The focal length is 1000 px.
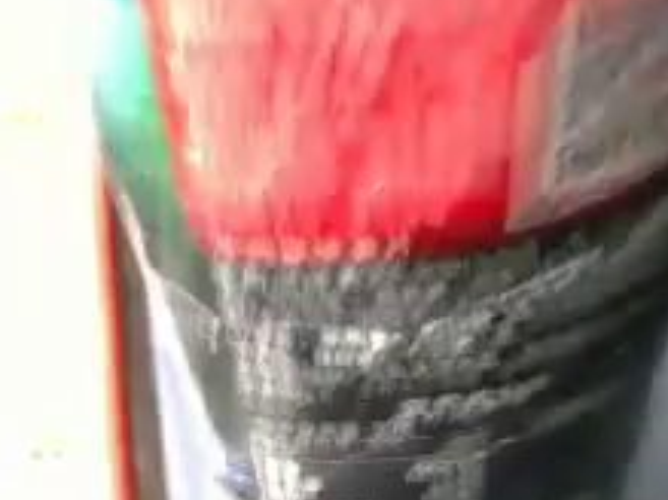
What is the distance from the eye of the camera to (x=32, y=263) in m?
0.437

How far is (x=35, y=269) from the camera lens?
43.3 cm

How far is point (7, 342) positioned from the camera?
1.321ft

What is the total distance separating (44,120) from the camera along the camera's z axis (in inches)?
20.08
